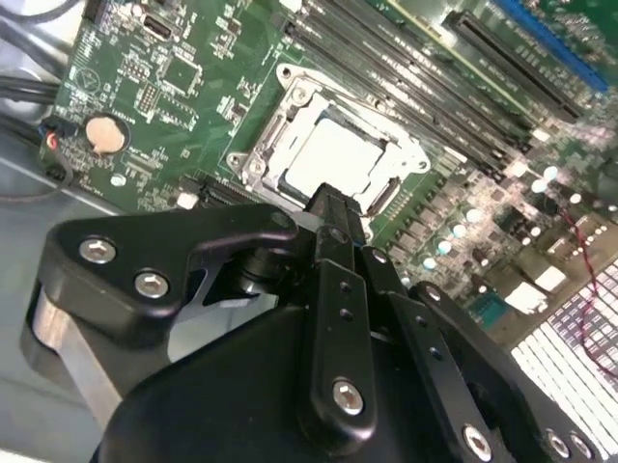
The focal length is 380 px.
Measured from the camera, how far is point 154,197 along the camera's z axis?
0.231 meters

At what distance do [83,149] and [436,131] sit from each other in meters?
0.201

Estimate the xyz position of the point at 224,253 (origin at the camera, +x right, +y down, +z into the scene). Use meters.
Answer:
(-0.021, 0.006, 0.096)

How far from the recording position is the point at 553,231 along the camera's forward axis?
0.245 m

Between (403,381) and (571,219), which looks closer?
(403,381)

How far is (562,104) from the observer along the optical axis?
0.670 ft

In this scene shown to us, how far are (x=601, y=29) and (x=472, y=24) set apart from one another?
0.053 meters

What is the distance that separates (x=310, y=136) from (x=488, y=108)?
10.0cm

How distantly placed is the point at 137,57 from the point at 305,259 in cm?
15.2

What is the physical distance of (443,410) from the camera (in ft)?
0.229

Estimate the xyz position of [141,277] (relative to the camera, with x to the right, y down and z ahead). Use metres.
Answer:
(-0.031, 0.009, 0.072)

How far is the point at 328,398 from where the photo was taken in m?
0.062

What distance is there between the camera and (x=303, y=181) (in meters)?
0.221

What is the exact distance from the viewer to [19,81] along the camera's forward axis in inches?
8.12

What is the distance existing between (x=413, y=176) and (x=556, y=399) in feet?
0.491

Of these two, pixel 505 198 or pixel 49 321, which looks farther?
pixel 505 198

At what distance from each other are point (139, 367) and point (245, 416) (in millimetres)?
21

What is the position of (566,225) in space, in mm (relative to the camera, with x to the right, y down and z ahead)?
(163, -2, 238)

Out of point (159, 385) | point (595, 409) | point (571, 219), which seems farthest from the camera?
point (571, 219)

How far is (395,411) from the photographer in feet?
0.243

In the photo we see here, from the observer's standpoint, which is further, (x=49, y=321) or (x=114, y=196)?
(x=114, y=196)

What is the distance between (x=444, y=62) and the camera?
199 millimetres

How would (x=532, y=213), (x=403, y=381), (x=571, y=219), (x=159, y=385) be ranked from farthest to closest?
1. (x=532, y=213)
2. (x=571, y=219)
3. (x=403, y=381)
4. (x=159, y=385)
